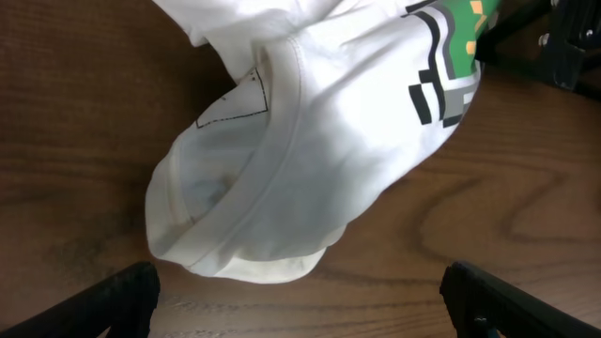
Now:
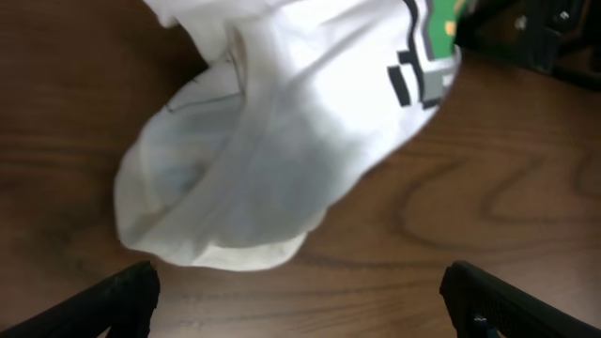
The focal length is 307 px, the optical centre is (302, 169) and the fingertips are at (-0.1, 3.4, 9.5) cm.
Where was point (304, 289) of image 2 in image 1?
[321, 303]
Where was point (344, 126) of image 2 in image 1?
[365, 143]
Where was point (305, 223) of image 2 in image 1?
[326, 238]
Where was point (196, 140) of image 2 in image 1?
[223, 155]
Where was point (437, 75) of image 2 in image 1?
[457, 93]
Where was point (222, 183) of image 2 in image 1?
[247, 197]
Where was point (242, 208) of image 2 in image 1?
[265, 221]
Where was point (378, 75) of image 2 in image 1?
[400, 94]
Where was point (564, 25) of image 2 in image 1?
[589, 43]
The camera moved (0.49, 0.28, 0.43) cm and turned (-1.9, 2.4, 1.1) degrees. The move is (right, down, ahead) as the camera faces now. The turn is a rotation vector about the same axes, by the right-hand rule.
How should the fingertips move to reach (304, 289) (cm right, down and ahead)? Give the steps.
In image 1: (321, 303)
Lens distortion: small
Corrected for the turn = (321, 303) rotated by (1.9, -2.4, -1.1) degrees = (310, 291)
Disparity in x = 310 − 304 = 6 px, too small to triangulate
Estimated depth ≈ 19.4 cm
Right of the camera = (x − centre x) × depth ÷ focal length = (304 − 302) × 19.4 ÷ 307 = 0.1 cm
Down from the camera = (y − centre y) × depth ÷ focal length = (289 − 169) × 19.4 ÷ 307 = 7.6 cm
Offset = (right, down, depth) − fingertips = (0.1, 7.6, 19.4) − (-0.1, 3.4, 9.5) = (0.2, 4.2, 9.9) cm
Between the fingers? no
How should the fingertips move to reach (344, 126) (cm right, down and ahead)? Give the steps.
In image 1: (365, 143)
Lens distortion: small
Corrected for the turn = (365, 143) rotated by (1.9, -2.4, -1.1) degrees = (351, 132)
Disparity in x = 351 − 344 = 7 px, too small to triangulate
Estimated depth ≈ 16.5 cm
Right of the camera = (x − centre x) × depth ÷ focal length = (344 − 302) × 16.5 ÷ 307 = 2.3 cm
Down from the camera = (y − centre y) × depth ÷ focal length = (126 − 169) × 16.5 ÷ 307 = -2.3 cm
Offset = (right, down, depth) − fingertips = (2.3, -2.3, 16.5) − (-0.1, 3.4, 9.5) = (2.4, -5.7, 7.0) cm
Between the fingers? no
